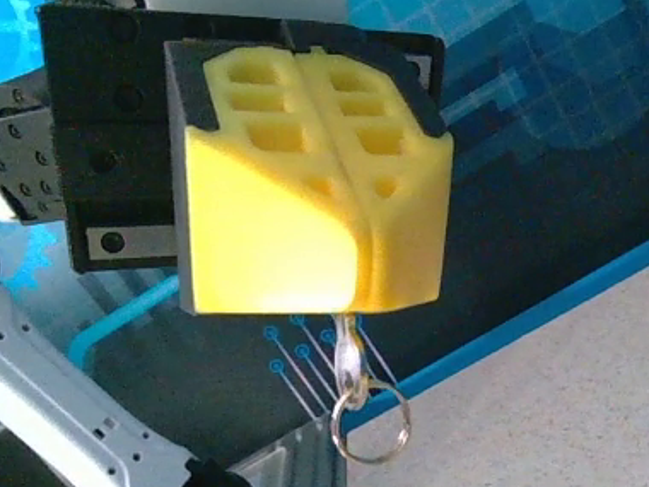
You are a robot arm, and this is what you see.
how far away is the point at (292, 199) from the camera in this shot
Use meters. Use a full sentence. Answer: The estimated depth of the point at (292, 199) from the camera is 0.108 m.
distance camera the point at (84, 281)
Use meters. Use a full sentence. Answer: In camera coordinates, the point at (84, 281) has a depth of 0.789 m.
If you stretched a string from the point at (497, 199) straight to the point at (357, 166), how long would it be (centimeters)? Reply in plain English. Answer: Straight-line distance, the point at (497, 199) to the point at (357, 166): 66.2 cm.
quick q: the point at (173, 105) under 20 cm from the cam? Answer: Yes
